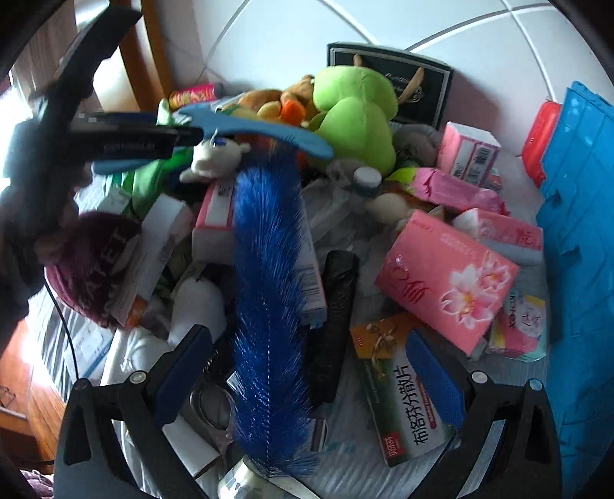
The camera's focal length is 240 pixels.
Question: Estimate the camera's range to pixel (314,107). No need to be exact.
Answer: Around 0.33 m.

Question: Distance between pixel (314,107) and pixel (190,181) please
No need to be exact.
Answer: Around 0.24 m.

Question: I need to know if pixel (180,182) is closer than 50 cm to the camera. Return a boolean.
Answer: True

